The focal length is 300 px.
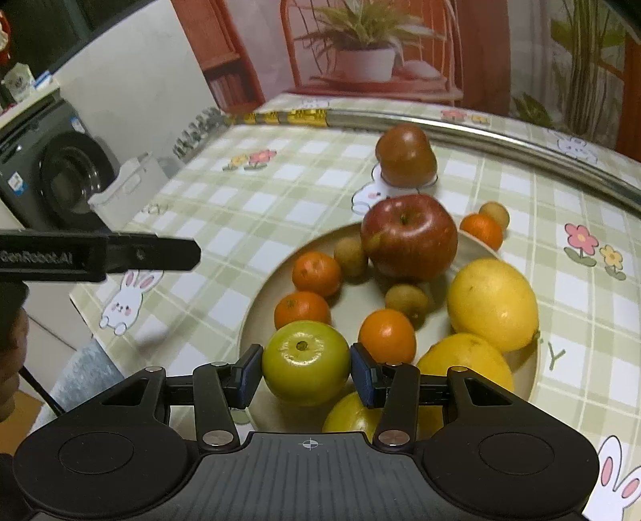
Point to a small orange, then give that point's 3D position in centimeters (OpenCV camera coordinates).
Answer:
(387,336), at (4.4, 3.1, 16.2)

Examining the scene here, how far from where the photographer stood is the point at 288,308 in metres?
0.20

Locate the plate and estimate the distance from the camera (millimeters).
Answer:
(257, 317), 216 millimeters

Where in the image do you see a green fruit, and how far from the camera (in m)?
[307,367], 0.122 m

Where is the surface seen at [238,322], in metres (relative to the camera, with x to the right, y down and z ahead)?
(-0.058, 0.035, 0.244)

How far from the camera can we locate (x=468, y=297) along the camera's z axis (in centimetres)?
15.0

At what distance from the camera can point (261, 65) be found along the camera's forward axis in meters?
0.66

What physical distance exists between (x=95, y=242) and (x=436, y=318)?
204mm

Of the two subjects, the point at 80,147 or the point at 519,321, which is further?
the point at 80,147

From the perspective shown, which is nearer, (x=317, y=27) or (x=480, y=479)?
(x=480, y=479)

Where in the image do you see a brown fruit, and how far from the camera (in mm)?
(407, 156), 250 mm

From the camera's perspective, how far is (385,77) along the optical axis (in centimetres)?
56.5

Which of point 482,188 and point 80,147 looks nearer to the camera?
point 482,188

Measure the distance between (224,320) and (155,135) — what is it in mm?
1376

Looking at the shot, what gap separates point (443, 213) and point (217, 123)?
552 mm

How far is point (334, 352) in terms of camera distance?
12.7 centimetres

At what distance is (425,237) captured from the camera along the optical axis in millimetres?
172

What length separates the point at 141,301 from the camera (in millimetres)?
292

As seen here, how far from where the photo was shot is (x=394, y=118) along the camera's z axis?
0.34m

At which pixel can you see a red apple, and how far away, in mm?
(409, 241), 175 mm

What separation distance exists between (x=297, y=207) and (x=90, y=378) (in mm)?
295

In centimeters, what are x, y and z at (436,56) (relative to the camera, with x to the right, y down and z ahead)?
(27.5, -48.0, 46.6)
